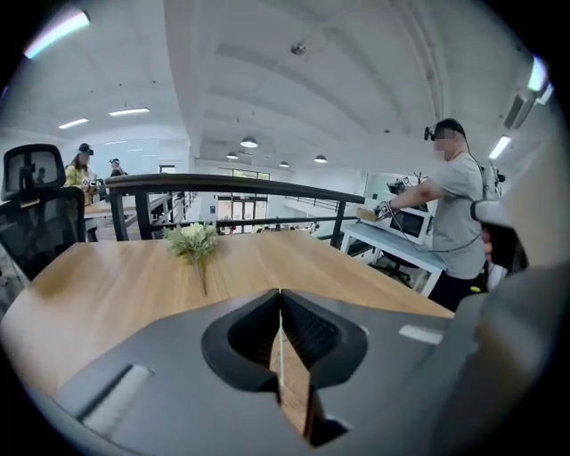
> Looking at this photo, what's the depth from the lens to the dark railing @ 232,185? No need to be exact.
64 cm.
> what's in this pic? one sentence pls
A fisheye view past a black gripper shows a wooden table with a bunch of pale flowers on it, in a bright white room with a dark railing, an office chair and a few people wearing head-mounted gear.
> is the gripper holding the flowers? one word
No
